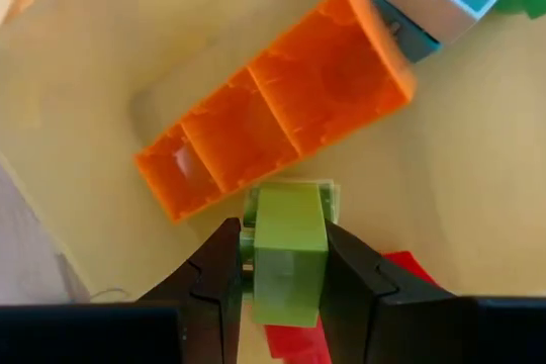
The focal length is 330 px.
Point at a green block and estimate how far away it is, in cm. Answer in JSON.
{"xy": [290, 242], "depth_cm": 8.6}
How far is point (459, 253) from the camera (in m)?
0.146
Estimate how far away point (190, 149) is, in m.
0.119
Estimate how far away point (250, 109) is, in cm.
10.7
